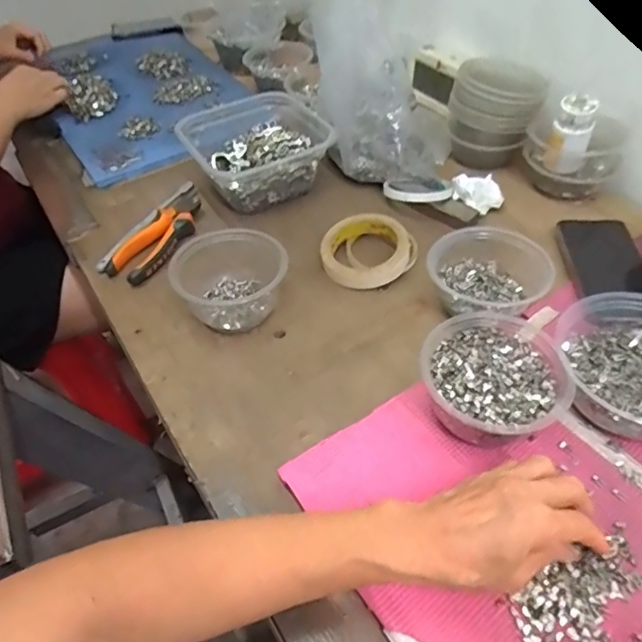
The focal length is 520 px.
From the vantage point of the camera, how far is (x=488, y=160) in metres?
0.71

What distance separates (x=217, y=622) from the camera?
0.32 metres

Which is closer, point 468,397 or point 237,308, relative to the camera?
point 468,397

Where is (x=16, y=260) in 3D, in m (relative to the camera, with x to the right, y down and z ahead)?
(-0.472, -0.094, 0.810)

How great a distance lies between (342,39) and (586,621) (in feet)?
2.10

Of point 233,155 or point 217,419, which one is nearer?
point 217,419

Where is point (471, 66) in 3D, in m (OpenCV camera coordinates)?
(0.190, -0.322, 0.662)

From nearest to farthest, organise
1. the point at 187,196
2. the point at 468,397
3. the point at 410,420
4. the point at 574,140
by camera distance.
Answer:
the point at 468,397 < the point at 410,420 < the point at 574,140 < the point at 187,196

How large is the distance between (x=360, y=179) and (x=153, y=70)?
0.48 m

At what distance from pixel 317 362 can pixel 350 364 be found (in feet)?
0.10

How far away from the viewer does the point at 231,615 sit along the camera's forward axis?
12.62 inches

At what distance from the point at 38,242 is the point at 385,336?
0.60 m

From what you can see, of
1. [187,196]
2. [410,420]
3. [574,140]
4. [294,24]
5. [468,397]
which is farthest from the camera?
[294,24]

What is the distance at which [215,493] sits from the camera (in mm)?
428

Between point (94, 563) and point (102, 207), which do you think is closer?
point (94, 563)

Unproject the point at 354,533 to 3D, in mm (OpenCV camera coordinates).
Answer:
(21, 133, 327)

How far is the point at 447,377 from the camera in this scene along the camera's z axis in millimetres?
420

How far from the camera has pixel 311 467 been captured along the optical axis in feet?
1.40

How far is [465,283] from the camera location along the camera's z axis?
0.53 m

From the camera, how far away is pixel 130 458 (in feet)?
3.12

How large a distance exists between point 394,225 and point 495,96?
0.756 ft

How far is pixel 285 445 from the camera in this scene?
1.487ft

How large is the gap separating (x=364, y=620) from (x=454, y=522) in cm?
10.0
